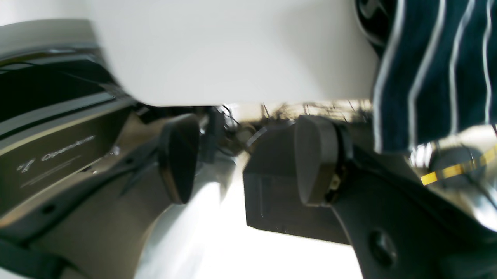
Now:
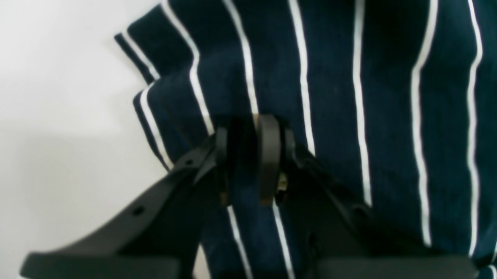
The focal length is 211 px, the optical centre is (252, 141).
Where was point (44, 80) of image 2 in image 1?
out of view
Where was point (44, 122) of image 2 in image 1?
out of view
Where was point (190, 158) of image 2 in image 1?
on the gripper
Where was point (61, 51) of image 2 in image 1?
out of view
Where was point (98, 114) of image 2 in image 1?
out of view
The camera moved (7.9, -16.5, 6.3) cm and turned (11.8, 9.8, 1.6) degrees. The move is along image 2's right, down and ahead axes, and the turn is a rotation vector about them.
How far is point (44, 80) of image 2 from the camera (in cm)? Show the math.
Same point in image 1: out of view, so can't triangulate
Depth by eye ≈ 12.5 cm
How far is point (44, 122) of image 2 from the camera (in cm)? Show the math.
Same point in image 1: out of view, so can't triangulate
Depth by eye ≈ 13.2 cm
